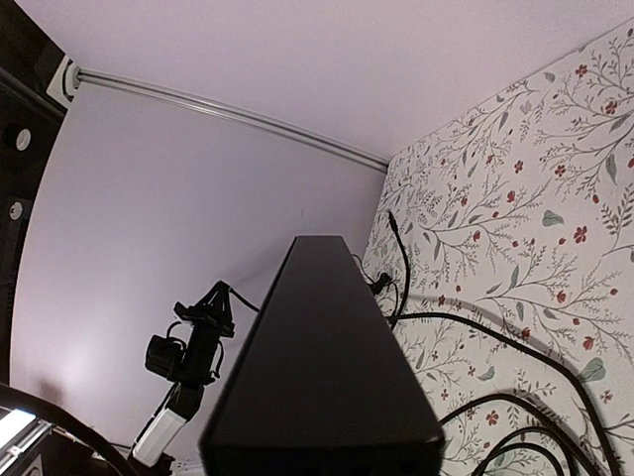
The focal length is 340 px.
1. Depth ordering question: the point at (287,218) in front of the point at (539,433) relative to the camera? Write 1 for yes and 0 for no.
0
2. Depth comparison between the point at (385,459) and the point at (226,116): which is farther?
My answer is the point at (226,116).
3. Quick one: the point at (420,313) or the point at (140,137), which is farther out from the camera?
The point at (140,137).
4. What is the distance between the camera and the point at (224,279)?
32.9 inches from the camera.
